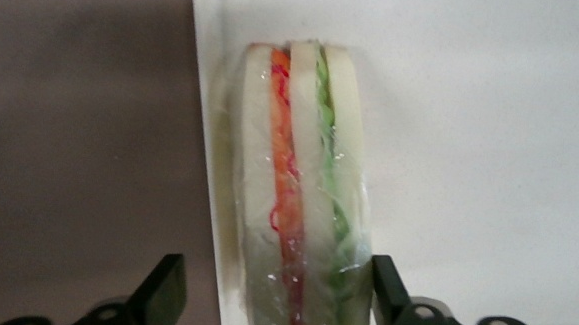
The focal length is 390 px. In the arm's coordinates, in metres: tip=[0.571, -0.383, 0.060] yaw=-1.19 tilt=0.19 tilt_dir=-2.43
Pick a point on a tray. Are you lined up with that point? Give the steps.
Tray: pixel (488, 96)
Spot straight below the gripper: (280, 266)
Error right in the image ≈ 0.113 m
Error up in the image ≈ 0.057 m
Image right, in the arm's axes = (cos(yaw), sin(yaw)) = (cos(-1.19), sin(-1.19)) = (0.372, -0.928)
Image up, in the arm's axes = (-sin(yaw), cos(yaw)) = (0.928, 0.372)
Move = error right × image right + error up × image up = 0.113 × (0.372, -0.928) + 0.057 × (0.928, 0.372) = (0.095, -0.084) m
Goal = tip + move = (0.571, -0.383) + (0.095, -0.084) = (0.666, -0.467) m
Distance to move = √(0.095² + (-0.084)²) = 0.127 m
Lined up (within 0.02 m)? 0.127 ≥ 0.02, so no
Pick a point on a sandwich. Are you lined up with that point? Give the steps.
Sandwich: pixel (299, 197)
Spot straight below the gripper: (280, 266)
Error right in the image ≈ 0.008 m
Error up in the image ≈ 0.041 m
Image right, in the arm's axes = (cos(yaw), sin(yaw)) = (cos(-1.19), sin(-1.19)) = (0.372, -0.928)
Image up, in the arm's axes = (-sin(yaw), cos(yaw)) = (0.928, 0.372)
Move = error right × image right + error up × image up = 0.008 × (0.372, -0.928) + 0.041 × (0.928, 0.372) = (0.041, 0.008) m
Goal = tip + move = (0.571, -0.383) + (0.041, 0.008) = (0.612, -0.375) m
Distance to move = √(0.041² + 0.008²) = 0.042 m
Lined up (within 0.02 m)? 0.042 ≥ 0.02, so no
